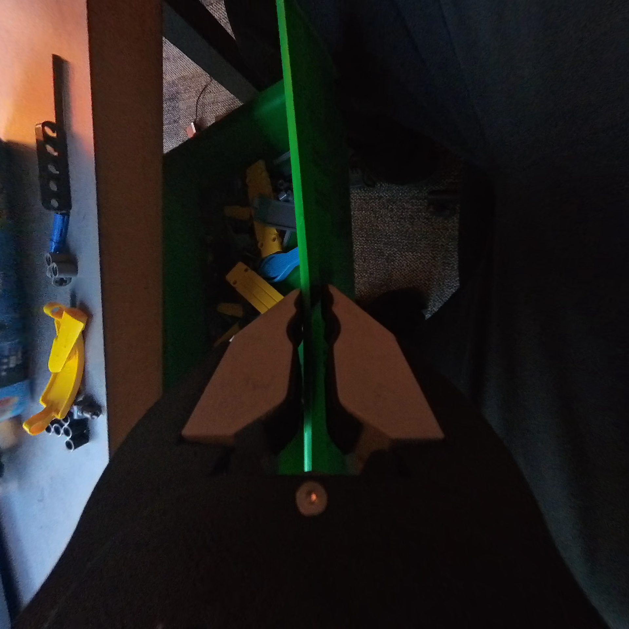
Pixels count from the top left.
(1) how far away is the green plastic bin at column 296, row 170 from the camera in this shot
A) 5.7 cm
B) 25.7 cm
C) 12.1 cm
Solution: C) 12.1 cm
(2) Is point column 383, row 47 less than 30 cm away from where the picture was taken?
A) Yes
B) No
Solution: A) Yes
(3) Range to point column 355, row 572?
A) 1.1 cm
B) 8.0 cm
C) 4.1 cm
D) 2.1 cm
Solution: C) 4.1 cm
